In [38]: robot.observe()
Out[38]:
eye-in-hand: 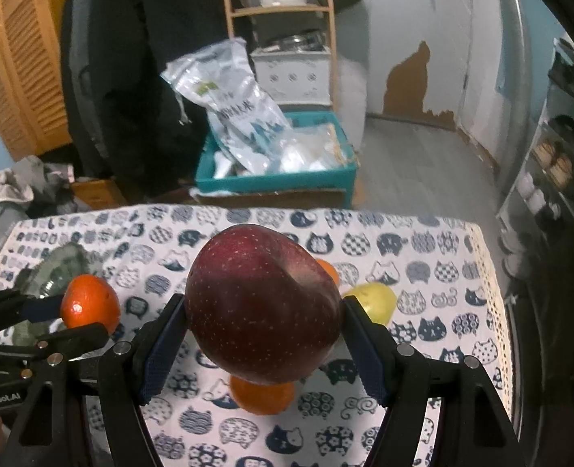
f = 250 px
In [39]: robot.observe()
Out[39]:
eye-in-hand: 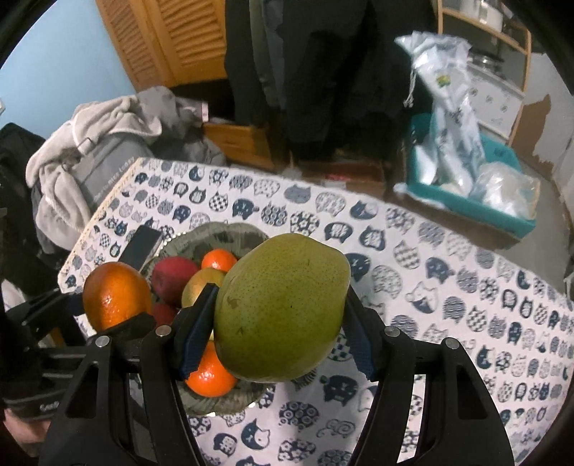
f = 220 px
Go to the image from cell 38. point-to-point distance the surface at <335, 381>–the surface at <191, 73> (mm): 613
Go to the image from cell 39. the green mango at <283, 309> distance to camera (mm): 75
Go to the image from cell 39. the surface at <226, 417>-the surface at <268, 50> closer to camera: surface at <226, 417>
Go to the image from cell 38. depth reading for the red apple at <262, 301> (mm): 77
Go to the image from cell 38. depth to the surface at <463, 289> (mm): 291
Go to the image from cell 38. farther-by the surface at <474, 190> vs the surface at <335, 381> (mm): 733
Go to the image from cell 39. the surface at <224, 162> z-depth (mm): 905
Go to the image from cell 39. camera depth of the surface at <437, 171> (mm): 378
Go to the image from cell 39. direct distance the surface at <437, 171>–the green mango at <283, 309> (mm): 486
